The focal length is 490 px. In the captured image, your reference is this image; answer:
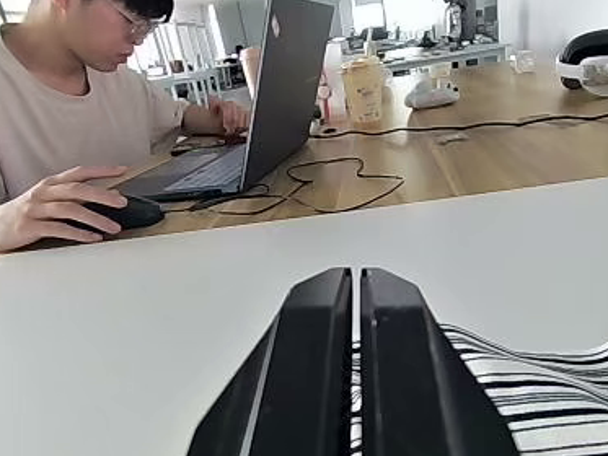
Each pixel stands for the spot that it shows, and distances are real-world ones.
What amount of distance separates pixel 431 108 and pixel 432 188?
54.8 cm

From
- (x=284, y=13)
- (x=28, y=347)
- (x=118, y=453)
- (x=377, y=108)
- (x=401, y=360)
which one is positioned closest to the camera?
(x=401, y=360)

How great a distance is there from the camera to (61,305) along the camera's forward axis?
0.437 m

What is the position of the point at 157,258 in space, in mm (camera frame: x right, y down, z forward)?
(-139, 30, 498)

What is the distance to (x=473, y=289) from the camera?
0.322 metres

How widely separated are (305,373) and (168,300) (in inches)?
13.95

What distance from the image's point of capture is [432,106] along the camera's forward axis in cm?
103.6

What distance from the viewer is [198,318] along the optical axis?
14.33 inches

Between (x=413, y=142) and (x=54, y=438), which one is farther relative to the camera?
(x=413, y=142)

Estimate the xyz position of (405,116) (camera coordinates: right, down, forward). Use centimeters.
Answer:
(20.4, -22.4, 98.4)

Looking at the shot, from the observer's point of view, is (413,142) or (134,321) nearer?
(134,321)

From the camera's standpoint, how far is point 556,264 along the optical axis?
1.084ft

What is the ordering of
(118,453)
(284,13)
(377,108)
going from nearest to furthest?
1. (118,453)
2. (284,13)
3. (377,108)

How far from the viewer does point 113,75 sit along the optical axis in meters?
0.974

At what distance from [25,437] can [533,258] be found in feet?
1.097

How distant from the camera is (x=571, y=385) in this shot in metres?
0.205

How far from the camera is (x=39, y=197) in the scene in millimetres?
590

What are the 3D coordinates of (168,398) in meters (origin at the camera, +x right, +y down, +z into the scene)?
(-0.074, 0.095, 0.280)

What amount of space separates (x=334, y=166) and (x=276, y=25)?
0.203 m

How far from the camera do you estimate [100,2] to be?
0.842m

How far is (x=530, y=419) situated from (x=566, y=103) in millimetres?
809

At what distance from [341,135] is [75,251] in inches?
20.08

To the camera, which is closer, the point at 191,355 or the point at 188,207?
the point at 191,355
